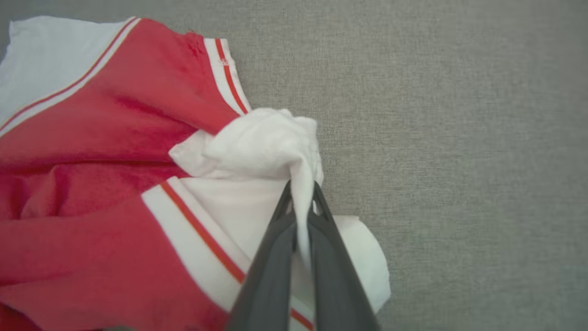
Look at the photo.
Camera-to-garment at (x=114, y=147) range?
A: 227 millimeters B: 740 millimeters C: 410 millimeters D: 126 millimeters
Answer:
D: 126 millimeters
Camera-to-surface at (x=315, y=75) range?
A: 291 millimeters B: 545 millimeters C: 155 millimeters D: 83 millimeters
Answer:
C: 155 millimeters
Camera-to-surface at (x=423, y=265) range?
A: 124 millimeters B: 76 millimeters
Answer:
A: 124 millimeters
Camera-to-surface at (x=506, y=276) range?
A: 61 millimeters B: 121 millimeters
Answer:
B: 121 millimeters
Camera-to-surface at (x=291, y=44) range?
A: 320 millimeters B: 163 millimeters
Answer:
B: 163 millimeters
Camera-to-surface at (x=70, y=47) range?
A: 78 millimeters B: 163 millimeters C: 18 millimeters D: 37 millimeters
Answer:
B: 163 millimeters
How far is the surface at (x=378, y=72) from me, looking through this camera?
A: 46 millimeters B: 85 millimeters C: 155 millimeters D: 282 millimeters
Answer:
C: 155 millimeters
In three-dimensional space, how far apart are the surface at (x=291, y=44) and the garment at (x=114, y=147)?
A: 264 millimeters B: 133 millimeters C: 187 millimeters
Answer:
B: 133 millimeters
